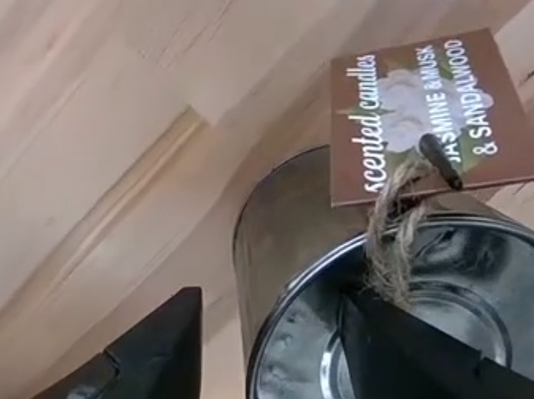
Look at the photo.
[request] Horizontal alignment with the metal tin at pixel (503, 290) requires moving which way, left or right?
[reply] The lateral correction needed for the metal tin is to the right.
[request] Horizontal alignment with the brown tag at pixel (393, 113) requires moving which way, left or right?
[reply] The lateral correction needed for the brown tag is to the right.
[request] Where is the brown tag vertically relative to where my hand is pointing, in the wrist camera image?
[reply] The TCP, moving up or down in the tool frame to center on the brown tag, needs to go 0.04 m up.
